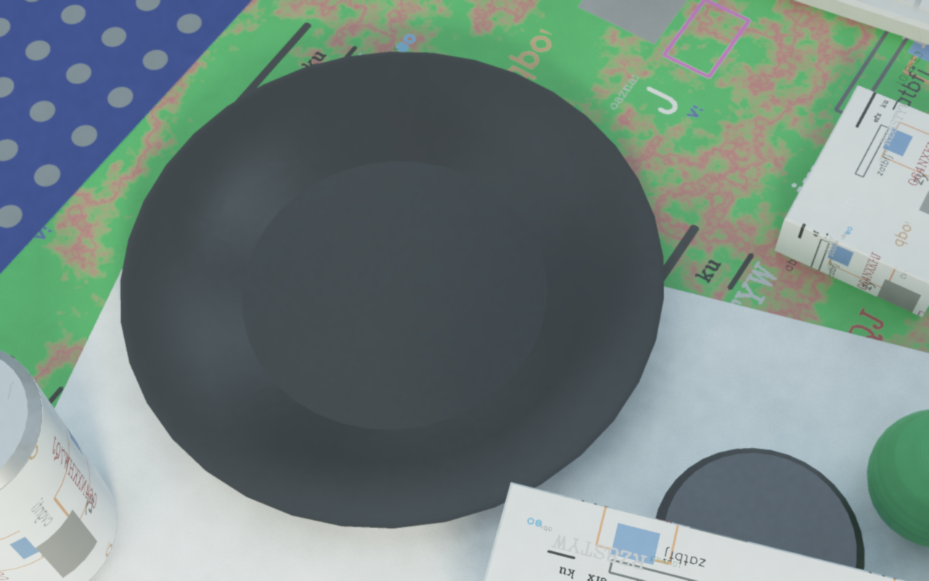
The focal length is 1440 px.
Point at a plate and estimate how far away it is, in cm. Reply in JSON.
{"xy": [392, 290], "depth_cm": 67.5}
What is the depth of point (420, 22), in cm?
75.7
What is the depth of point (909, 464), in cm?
57.6
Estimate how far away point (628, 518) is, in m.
0.468
